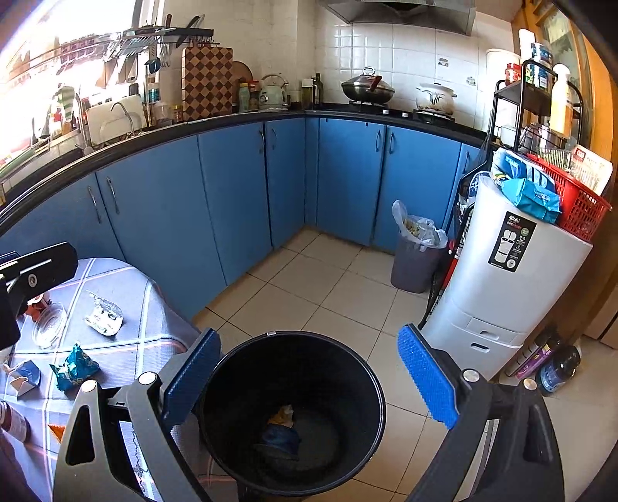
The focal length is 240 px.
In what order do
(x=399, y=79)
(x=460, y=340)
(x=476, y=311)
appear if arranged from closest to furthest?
(x=476, y=311) < (x=460, y=340) < (x=399, y=79)

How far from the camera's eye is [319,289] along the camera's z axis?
1.157 m

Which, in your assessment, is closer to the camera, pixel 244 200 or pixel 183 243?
pixel 183 243

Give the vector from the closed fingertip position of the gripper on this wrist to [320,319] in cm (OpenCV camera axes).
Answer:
(5.1, 20.9, 87.9)

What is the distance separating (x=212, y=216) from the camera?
0.871 metres

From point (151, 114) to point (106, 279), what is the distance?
1013 mm

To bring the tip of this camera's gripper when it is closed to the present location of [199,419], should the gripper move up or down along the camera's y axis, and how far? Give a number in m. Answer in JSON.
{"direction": "down", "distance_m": 0.146}

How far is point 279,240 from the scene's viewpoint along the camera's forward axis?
1.353m

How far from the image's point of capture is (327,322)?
99.6 centimetres

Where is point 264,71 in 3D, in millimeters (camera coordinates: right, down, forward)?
(-309, -1342, 1247)

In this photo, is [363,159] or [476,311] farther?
[363,159]

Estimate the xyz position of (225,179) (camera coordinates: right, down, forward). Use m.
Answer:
(-0.329, -0.330, 0.860)

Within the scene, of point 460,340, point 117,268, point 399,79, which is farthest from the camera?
point 399,79

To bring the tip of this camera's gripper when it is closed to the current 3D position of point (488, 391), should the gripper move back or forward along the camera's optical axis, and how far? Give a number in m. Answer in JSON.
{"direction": "back", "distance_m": 0.076}

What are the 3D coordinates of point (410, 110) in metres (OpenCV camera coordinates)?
(0.690, -1.032, 1.257)

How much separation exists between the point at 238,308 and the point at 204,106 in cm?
105.8

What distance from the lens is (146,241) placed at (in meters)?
0.636

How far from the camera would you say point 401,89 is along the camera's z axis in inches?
47.26

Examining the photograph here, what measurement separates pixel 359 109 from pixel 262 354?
141.7cm

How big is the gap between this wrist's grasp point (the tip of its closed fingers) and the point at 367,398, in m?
0.218

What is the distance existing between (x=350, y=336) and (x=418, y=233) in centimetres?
55.8

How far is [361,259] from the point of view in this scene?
1.356 metres

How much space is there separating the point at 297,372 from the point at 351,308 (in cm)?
71.5

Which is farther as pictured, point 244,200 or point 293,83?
point 293,83

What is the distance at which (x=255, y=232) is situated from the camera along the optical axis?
1.150 m

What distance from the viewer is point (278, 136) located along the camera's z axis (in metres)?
1.021

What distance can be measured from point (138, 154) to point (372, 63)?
5.177ft
